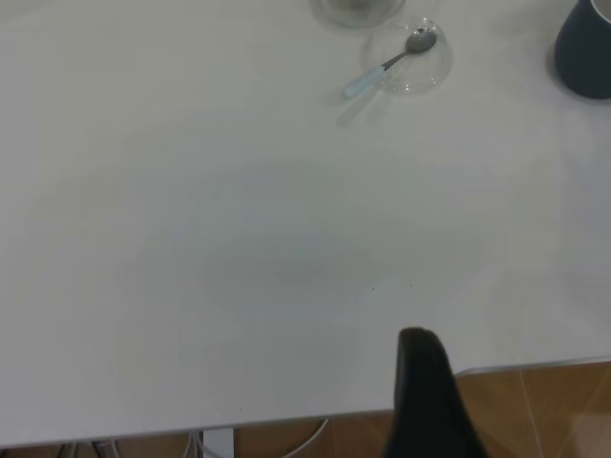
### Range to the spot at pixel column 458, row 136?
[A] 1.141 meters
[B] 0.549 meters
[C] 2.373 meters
[B]

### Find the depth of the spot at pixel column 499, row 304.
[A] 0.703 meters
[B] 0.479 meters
[B]

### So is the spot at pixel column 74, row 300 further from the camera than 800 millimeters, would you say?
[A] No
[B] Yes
[A]

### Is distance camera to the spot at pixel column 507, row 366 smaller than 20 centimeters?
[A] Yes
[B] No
[B]

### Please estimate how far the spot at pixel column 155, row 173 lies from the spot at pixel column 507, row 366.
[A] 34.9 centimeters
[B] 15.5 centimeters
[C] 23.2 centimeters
[A]

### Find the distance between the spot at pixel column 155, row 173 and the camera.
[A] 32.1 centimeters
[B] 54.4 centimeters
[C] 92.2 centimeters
[B]

